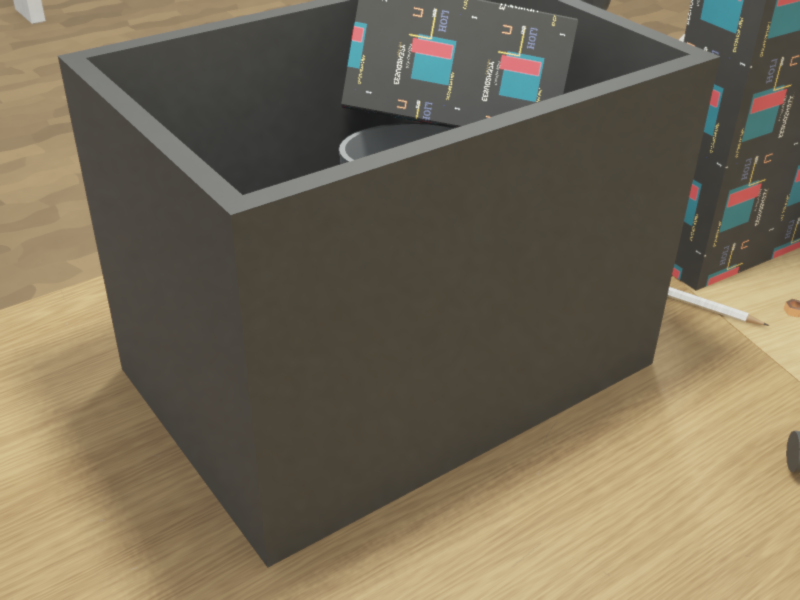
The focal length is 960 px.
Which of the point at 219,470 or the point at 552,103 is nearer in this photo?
the point at 552,103

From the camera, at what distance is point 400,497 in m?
0.555

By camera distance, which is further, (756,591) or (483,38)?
(483,38)

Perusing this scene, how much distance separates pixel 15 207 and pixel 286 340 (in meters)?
1.874

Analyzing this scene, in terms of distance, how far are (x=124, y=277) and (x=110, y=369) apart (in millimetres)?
112

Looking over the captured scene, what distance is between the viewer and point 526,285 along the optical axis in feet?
1.724

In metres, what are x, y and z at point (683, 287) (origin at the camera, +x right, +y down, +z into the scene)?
(0.216, -0.010, 0.731)

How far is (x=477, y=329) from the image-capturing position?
51.9cm

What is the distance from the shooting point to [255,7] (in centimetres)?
317.8

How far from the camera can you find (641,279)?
0.593 meters

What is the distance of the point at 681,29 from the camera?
10.069ft

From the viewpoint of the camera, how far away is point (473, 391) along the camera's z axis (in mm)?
546

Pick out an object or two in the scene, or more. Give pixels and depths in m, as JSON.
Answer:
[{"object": "box", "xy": [454, 59], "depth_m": 0.541}]

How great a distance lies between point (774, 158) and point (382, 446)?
37.3 centimetres

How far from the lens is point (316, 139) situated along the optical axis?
2.070 feet

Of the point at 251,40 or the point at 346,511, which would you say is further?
the point at 251,40

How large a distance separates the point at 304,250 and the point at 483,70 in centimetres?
18.9

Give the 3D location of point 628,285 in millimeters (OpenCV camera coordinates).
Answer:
(140, -9, 588)
